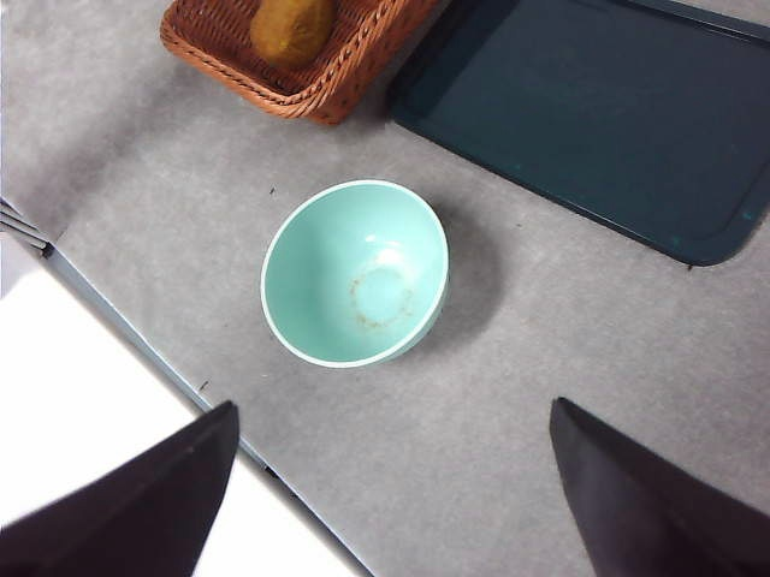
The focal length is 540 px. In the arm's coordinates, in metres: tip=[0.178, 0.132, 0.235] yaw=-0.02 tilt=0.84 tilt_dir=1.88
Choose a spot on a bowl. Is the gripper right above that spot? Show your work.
Bowl: pixel (355, 272)
Spot straight below the gripper: (519, 483)
Gap right in the image ≈ -0.100 m
Gap up in the image ≈ 0.138 m
Image right, in the arm's axes = (cos(yaw), sin(yaw)) = (cos(-0.02), sin(-0.02)) = (1.000, -0.020)
Image up, in the arm's axes = (-sin(yaw), cos(yaw)) = (0.020, 1.000)
Move = gap right × image right + gap up × image up = -0.100 × (1.000, -0.020) + 0.138 × (0.020, 1.000) = (-0.097, 0.140) m
New position = tip + move = (0.178, 0.132) + (-0.097, 0.140) = (0.081, 0.272) m
Distance to move = √((-0.097)² + 0.140²) = 0.170 m
Lined up (within 0.02 m)? 0.170 ≥ 0.02, so no
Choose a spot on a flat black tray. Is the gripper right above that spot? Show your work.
Flat black tray: pixel (590, 120)
Spot straight below the gripper: (519, 483)
Gap right in the image ≈ 0.066 m
Gap up in the image ≈ 0.227 m
Image right, in the arm's axes = (cos(yaw), sin(yaw)) = (cos(-0.02), sin(-0.02)) = (1.000, -0.020)
Image up, in the arm's axes = (-sin(yaw), cos(yaw)) = (0.020, 1.000)
Move = gap right × image right + gap up × image up = 0.066 × (1.000, -0.020) + 0.227 × (0.020, 1.000) = (0.071, 0.226) m
New position = tip + move = (0.178, 0.132) + (0.071, 0.226) = (0.249, 0.358) m
Distance to move = √(0.071² + 0.226²) = 0.237 m
Lined up (within 0.02 m)? 0.237 ≥ 0.02, so no
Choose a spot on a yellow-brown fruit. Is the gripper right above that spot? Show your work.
Yellow-brown fruit: pixel (291, 27)
Spot straight below the gripper: (519, 483)
Gap right in the image ≈ -0.140 m
Gap up in the image ≈ 0.333 m
Image right, in the arm's axes = (cos(yaw), sin(yaw)) = (cos(-0.02), sin(-0.02)) = (1.000, -0.020)
Image up, in the arm's axes = (-sin(yaw), cos(yaw)) = (0.020, 1.000)
Move = gap right × image right + gap up × image up = -0.140 × (1.000, -0.020) + 0.333 × (0.020, 1.000) = (-0.133, 0.336) m
New position = tip + move = (0.178, 0.132) + (-0.133, 0.336) = (0.045, 0.468) m
Distance to move = √((-0.133)² + 0.336²) = 0.361 m
Lined up (within 0.02 m)? 0.361 ≥ 0.02, so no
